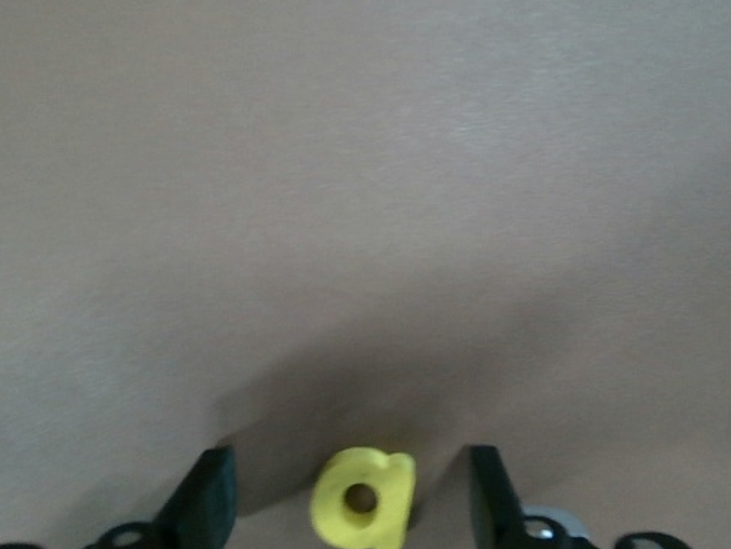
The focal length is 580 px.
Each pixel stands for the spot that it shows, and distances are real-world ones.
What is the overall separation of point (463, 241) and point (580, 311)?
0.04 m

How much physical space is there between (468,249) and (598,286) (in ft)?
0.12

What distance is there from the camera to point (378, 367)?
15.2cm

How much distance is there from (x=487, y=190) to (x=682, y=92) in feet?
0.19

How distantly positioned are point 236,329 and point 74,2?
0.09 metres

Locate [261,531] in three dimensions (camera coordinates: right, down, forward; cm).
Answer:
(-2.8, 6.9, 15.6)

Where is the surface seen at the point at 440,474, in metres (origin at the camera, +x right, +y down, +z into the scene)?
(0.020, 0.053, 0.154)

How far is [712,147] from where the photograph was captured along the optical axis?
0.14 m

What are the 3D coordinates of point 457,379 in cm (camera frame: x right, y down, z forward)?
(2.4, 2.8, 15.1)

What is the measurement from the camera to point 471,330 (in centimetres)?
15.0

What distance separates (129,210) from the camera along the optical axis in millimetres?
149

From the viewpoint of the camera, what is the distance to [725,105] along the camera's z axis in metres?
0.14

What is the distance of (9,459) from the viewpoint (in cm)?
15.5

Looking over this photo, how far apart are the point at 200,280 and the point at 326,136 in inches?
1.94

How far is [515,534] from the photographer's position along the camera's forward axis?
4.41 inches

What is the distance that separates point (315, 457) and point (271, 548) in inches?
1.08

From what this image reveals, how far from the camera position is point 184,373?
15.3 centimetres

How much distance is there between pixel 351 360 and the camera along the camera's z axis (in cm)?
15.2
